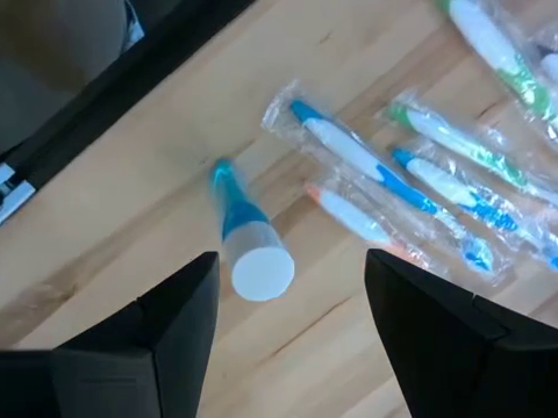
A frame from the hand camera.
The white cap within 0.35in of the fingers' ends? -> no
